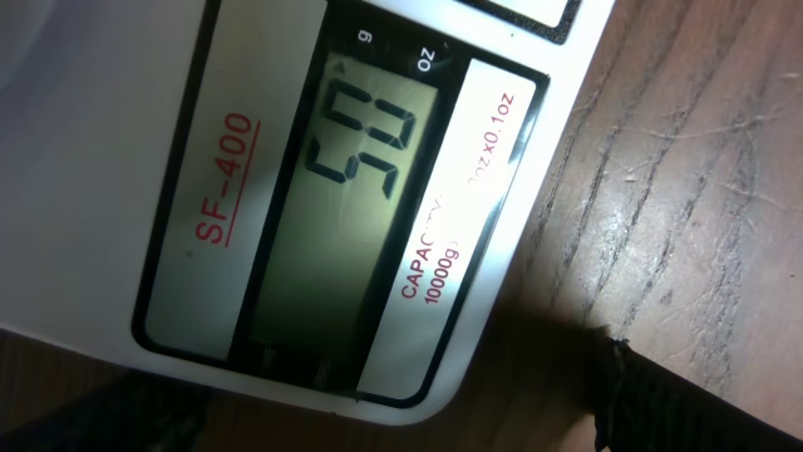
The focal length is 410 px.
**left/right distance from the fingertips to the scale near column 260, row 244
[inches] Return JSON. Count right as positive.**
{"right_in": -1.0}

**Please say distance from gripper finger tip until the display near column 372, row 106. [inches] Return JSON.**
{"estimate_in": 2.4}

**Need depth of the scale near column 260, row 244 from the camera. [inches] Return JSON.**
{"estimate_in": 2.9}

